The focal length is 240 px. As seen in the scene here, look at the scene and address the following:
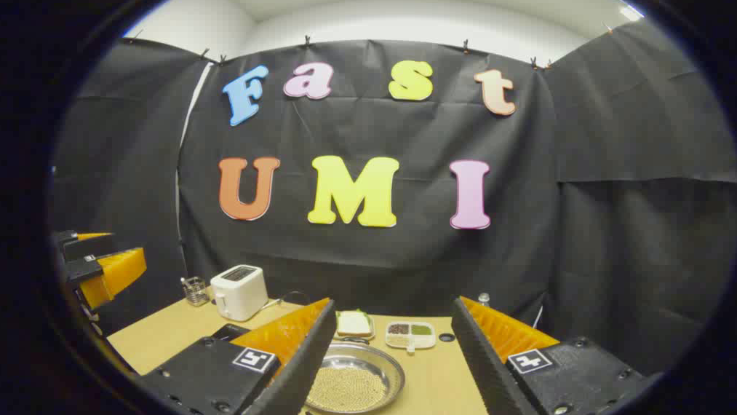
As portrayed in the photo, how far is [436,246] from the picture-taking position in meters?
0.88

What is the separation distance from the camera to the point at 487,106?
850mm

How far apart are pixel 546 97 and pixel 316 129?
1.13 meters

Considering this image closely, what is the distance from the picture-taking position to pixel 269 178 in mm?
940

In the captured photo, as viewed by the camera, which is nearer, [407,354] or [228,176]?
[407,354]

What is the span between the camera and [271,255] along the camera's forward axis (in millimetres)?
916

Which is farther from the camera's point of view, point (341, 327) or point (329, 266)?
point (329, 266)

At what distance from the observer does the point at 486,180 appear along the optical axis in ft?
2.79

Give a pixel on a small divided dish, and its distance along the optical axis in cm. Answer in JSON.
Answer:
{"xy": [411, 334], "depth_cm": 62.9}

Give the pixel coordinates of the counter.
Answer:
(435,403)

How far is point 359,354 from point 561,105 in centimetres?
136.3

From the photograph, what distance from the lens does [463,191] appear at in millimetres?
866

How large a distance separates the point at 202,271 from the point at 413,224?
39.62 inches

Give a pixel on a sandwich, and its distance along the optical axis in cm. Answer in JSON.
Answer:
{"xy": [354, 323], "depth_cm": 67.2}

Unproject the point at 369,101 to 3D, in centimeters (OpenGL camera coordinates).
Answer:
(-0.4, 52.4, -92.9)

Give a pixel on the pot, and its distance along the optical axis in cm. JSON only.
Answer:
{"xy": [354, 385], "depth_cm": 41.1}

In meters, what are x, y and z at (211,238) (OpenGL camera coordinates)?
(-0.700, -0.147, -0.858)

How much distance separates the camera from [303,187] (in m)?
0.96

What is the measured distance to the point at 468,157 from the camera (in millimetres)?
871

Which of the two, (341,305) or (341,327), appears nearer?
(341,327)

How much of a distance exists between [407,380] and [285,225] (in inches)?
30.67
